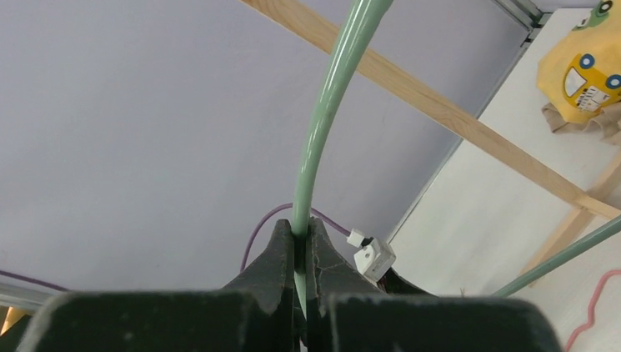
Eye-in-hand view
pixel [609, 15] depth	50 centimetres
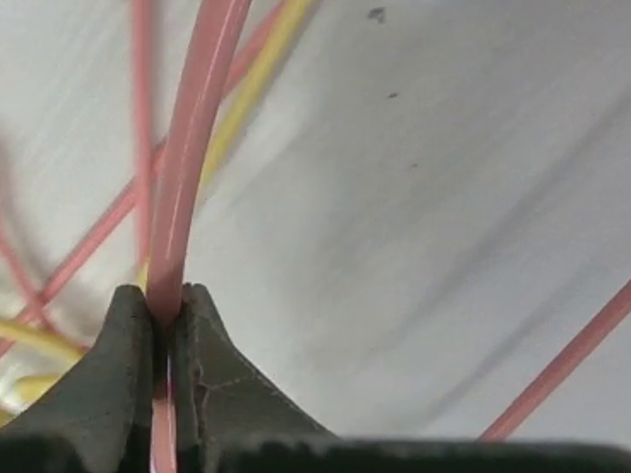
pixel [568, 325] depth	23 centimetres
